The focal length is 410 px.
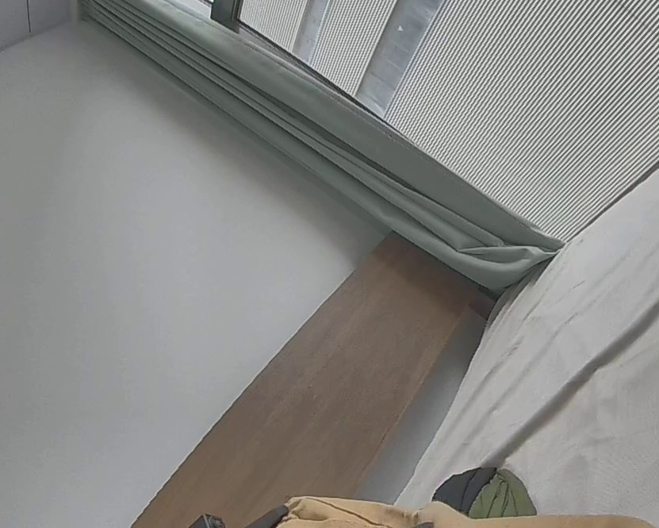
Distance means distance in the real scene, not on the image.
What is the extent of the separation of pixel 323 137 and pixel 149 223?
0.649 meters

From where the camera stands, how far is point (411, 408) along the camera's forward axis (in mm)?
1180

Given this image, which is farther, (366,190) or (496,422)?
(366,190)

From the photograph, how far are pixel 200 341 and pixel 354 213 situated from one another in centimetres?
74.8

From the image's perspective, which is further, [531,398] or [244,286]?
[244,286]

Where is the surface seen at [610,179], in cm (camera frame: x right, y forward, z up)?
(80.5, 101.6, 27.2)

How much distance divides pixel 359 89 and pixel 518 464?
1.309 meters

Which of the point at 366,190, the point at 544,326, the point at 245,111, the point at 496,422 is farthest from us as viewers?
the point at 245,111

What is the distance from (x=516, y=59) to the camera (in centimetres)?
104.2

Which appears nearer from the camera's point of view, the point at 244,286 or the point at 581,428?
the point at 581,428

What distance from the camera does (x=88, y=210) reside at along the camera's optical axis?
52.86 inches

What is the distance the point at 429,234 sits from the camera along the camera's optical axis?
1.365m

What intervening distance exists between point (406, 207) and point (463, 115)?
0.356 metres

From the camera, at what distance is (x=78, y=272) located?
1.210 m

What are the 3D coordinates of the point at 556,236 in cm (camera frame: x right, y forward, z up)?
(73.5, 121.4, 10.6)

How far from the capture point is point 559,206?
1.163 metres

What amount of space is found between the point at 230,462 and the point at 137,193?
95.6 cm

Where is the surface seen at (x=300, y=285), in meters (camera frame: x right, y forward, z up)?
(-0.094, 1.357, -0.068)

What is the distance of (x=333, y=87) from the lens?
1506 mm

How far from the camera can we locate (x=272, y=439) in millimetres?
1014

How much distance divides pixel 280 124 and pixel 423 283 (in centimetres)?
78.2

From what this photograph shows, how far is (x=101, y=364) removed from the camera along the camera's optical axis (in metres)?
1.068

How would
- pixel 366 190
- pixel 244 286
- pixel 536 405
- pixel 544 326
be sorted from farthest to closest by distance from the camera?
pixel 366 190 → pixel 244 286 → pixel 544 326 → pixel 536 405
